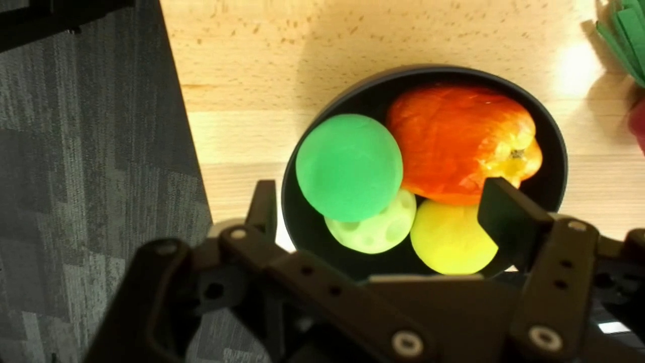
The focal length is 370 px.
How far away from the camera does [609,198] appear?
0.979ft

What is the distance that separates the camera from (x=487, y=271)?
25.5 cm

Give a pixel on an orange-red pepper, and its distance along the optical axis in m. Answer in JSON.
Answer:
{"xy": [453, 143], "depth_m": 0.189}

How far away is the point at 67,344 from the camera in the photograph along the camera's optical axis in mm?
1855

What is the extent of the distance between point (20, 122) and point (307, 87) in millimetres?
1401

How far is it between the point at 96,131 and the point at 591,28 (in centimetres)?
137.3

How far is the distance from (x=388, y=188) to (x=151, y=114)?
1.190m

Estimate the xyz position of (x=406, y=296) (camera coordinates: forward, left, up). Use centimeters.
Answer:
(8.9, -2.0, -2.7)

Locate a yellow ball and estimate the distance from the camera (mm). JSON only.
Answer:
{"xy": [448, 239], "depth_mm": 236}

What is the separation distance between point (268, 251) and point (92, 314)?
2.040m

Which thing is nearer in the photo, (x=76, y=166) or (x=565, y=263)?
(x=565, y=263)

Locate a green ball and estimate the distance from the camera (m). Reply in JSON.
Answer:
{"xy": [349, 164], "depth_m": 0.187}

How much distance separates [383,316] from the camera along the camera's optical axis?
74mm

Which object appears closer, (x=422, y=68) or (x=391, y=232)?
(x=422, y=68)

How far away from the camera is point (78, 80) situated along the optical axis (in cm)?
114.8

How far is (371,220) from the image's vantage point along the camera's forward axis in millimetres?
230

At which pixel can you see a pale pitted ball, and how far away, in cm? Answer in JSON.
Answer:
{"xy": [378, 229], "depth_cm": 23.1}

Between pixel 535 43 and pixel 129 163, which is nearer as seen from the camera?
pixel 535 43

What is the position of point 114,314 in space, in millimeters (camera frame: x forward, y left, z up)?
(79, 45, -28)

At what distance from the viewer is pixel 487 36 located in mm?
234

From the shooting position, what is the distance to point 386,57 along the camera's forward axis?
242 millimetres
